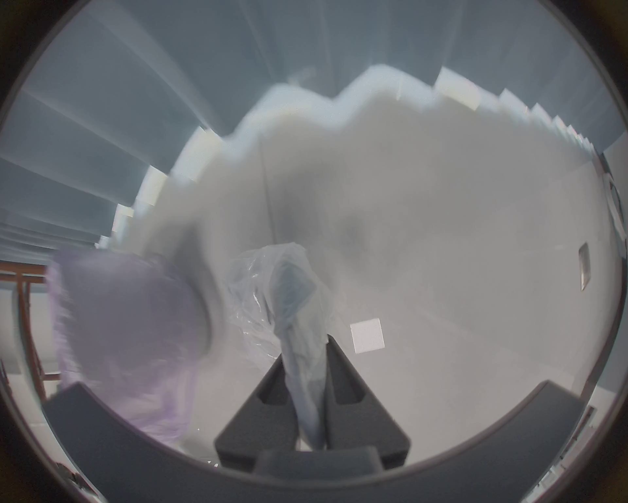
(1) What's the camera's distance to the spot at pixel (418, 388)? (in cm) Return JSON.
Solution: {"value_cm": 17.2}
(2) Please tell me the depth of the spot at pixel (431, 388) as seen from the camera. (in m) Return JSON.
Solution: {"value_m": 0.168}
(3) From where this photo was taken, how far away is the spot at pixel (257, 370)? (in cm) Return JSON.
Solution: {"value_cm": 22.5}
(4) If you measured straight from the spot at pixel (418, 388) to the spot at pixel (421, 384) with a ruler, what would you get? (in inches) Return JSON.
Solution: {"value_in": 0.3}
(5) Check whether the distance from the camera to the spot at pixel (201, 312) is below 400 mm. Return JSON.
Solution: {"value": true}
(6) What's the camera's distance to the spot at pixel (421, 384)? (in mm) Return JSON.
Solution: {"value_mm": 172}
